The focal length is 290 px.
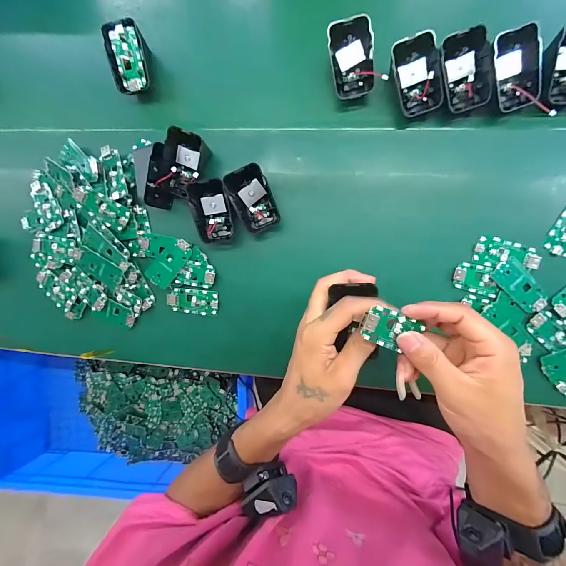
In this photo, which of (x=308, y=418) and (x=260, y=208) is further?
(x=260, y=208)

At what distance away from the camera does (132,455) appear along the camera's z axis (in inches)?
29.82

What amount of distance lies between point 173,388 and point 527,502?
0.714 meters

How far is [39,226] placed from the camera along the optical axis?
390 mm

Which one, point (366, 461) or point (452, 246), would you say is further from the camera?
point (366, 461)

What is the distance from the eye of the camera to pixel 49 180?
1.248ft

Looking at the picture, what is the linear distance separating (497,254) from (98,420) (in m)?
0.963

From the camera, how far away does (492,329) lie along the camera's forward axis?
0.712ft

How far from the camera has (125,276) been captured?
0.371 m

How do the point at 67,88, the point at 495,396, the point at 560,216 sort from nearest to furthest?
the point at 495,396 → the point at 560,216 → the point at 67,88

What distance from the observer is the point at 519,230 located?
0.316 meters

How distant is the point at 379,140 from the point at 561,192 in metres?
0.199

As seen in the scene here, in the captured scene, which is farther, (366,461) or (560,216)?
(366,461)

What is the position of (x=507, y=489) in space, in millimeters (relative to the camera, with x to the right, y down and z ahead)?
(180, 165, 229)

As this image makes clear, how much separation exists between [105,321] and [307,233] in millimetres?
288

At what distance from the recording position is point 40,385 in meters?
0.824

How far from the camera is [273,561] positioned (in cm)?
23.6

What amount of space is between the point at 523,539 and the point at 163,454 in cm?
76.1

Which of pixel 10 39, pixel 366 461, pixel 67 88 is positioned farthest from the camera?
pixel 67 88

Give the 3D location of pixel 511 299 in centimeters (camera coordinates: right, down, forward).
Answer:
(24.8, 1.8, 31.5)

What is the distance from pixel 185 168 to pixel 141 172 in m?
0.050

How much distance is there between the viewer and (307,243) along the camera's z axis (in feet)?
1.265

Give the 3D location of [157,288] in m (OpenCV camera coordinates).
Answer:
(-0.157, 0.008, 0.372)
